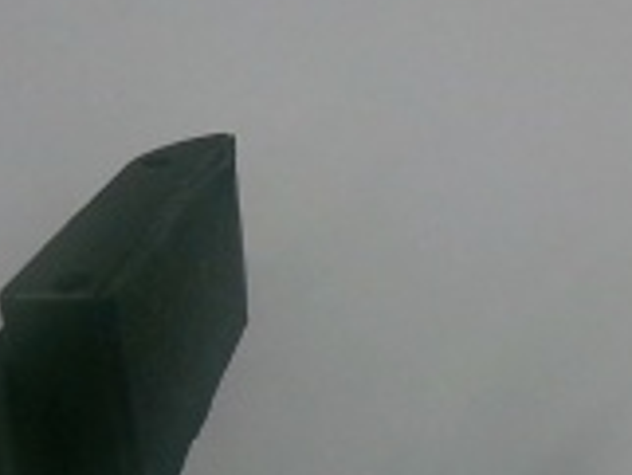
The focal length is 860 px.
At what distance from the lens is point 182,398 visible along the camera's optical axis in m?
0.09

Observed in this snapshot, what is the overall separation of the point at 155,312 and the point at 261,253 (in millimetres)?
106

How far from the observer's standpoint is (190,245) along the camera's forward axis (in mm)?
93

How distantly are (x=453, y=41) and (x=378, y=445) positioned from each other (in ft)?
0.41

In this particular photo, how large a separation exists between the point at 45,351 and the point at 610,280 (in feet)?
0.45

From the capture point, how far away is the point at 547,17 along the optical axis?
244mm

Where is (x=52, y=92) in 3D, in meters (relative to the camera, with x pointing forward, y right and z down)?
(0.223, -0.064, -0.036)

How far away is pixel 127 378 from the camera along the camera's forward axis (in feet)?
0.26

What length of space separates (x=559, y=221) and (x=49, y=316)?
0.14 m

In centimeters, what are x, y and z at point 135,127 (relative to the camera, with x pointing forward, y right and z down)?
(21.5, -4.2, -2.7)

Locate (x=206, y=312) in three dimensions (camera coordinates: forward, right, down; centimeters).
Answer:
(9.7, -1.1, 0.8)

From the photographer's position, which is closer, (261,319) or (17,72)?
(261,319)

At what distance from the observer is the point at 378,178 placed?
0.20 m

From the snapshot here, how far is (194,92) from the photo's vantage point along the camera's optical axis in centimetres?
22.3

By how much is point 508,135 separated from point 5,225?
118 mm

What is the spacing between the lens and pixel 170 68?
0.23 m

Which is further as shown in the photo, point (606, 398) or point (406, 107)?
point (406, 107)

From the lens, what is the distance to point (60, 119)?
216 millimetres

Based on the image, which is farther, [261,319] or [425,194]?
[425,194]

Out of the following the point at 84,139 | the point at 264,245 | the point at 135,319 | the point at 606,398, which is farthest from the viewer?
the point at 84,139

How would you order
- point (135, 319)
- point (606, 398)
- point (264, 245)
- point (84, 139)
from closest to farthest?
point (135, 319), point (606, 398), point (264, 245), point (84, 139)

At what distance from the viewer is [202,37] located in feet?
0.78

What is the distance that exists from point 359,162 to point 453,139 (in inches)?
1.00
